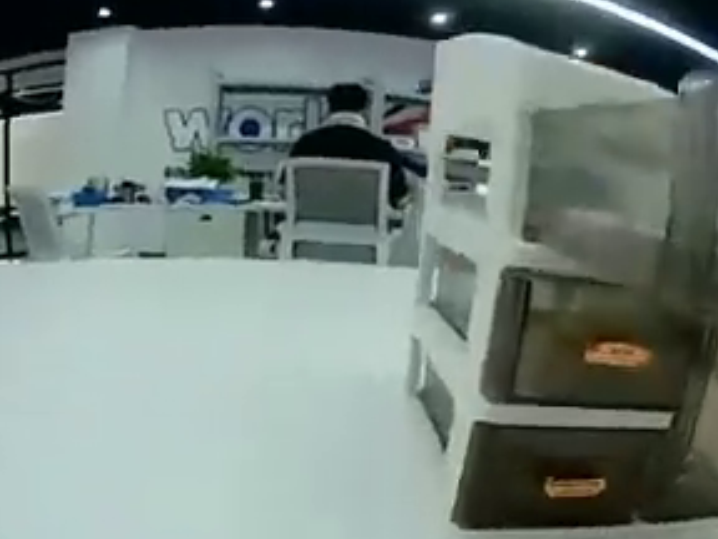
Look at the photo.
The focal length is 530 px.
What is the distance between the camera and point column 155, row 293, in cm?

68.9 cm

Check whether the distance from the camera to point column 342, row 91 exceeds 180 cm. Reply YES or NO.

YES

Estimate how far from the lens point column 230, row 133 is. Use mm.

5079 mm

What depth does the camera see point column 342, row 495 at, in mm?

265 mm

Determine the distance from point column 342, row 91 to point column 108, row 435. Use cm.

242.4 cm

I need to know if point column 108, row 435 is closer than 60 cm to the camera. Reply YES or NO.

YES

